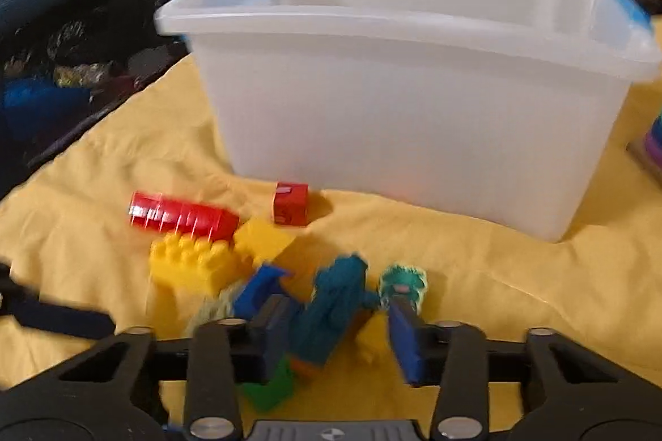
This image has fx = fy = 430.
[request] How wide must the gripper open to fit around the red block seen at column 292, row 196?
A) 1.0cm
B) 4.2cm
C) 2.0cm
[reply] C
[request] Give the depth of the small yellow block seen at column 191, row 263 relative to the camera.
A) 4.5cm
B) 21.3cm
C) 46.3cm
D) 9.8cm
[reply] B
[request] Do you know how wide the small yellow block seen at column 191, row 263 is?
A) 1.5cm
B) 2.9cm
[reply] B
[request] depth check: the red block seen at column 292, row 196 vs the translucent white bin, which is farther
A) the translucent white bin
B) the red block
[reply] B
